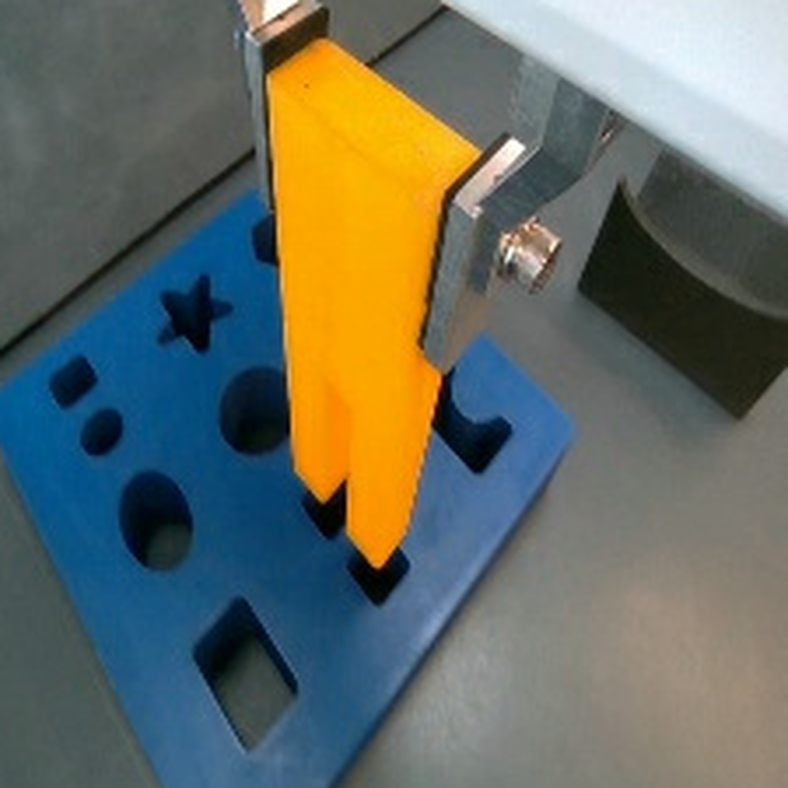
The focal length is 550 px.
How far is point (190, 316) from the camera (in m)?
0.339
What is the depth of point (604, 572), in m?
0.300
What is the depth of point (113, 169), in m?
0.400
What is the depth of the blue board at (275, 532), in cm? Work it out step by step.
Physical size ≈ 23.6 cm
Edges: (36, 365), (432, 642)
Apparent size = sqrt((432 - 36)^2 + (642 - 365)^2) = 483 px
Depth = focal length * physical size / apparent size = 550 * 23.6 / 483 = 26.9 cm
